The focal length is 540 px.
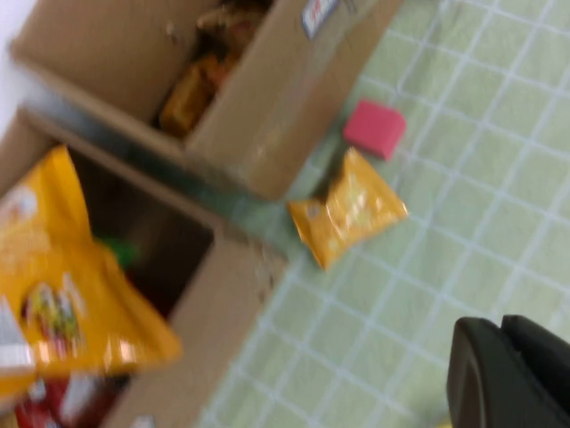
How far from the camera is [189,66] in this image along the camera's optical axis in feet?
1.77

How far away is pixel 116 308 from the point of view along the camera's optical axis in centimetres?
33.5

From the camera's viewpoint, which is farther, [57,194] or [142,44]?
[142,44]

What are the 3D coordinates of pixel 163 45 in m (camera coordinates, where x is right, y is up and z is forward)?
(-0.108, 0.162, 0.497)

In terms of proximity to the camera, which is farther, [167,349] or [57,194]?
[57,194]

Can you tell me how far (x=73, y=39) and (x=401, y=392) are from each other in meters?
0.38

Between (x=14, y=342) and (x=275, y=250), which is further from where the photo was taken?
(x=275, y=250)

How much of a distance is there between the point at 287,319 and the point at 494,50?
11.87 inches

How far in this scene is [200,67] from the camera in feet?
1.69

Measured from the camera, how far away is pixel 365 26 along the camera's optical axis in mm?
450

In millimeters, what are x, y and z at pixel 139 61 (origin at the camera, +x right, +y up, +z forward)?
(-127, 143, 484)

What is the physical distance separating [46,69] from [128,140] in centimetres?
15.6

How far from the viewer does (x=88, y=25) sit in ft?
1.39

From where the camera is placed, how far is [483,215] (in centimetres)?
44.9

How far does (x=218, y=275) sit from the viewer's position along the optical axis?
14.62 inches

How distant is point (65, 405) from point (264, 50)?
0.30 m

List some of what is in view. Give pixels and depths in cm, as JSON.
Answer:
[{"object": "big yellow chip bag", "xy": [62, 285], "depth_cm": 33.1}]

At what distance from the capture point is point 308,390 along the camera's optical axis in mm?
461
